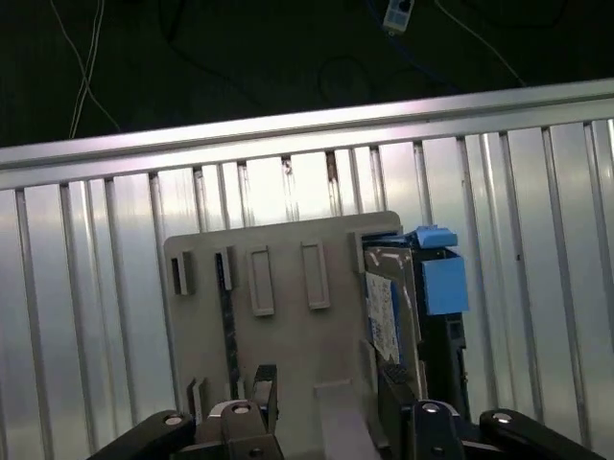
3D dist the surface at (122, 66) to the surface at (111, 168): 1051mm
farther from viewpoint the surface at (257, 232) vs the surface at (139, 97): the surface at (139, 97)
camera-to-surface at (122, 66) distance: 1189mm
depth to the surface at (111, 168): 339mm
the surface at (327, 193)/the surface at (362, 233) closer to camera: the surface at (362, 233)
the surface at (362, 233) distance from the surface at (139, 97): 1139mm
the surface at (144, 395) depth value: 335mm
